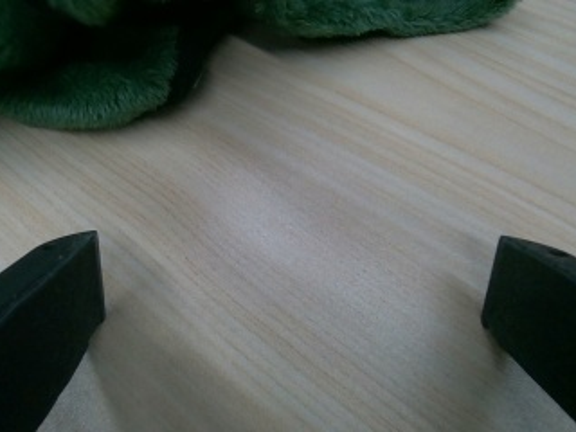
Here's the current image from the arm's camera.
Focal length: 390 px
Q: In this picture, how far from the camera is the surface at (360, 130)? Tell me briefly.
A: Somewhere near 12.7 cm.
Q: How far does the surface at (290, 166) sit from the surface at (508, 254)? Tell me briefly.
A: Just about 6.2 cm.
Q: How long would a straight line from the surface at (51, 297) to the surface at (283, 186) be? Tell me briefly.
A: Straight line: 6.9 cm.
